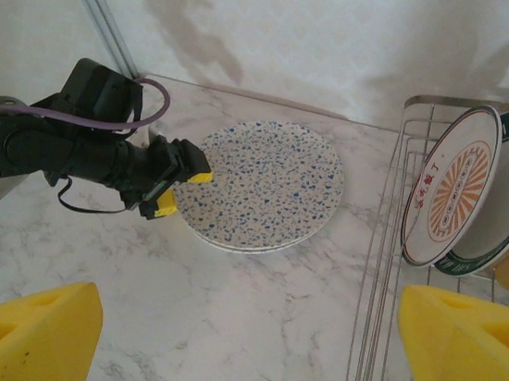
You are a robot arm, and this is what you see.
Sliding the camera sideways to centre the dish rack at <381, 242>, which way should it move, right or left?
right

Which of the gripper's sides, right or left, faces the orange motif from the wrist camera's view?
right

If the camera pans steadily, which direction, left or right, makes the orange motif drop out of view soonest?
left

